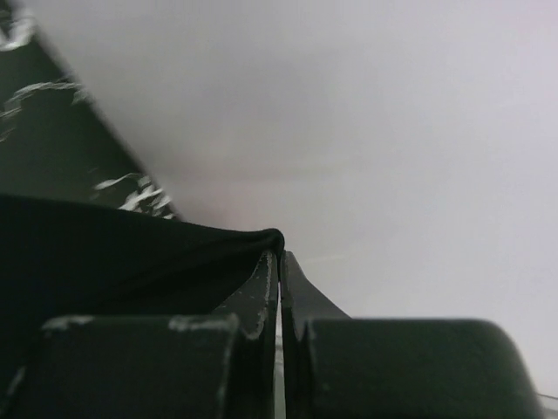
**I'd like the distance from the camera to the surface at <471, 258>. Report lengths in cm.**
21.9 centimeters

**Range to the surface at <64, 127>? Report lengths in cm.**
21.3 centimeters

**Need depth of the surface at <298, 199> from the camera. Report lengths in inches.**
9.2 inches

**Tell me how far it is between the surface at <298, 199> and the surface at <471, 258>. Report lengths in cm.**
11.9 centimeters

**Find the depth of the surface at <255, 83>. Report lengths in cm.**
17.6 centimeters

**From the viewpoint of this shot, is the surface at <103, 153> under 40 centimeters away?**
yes

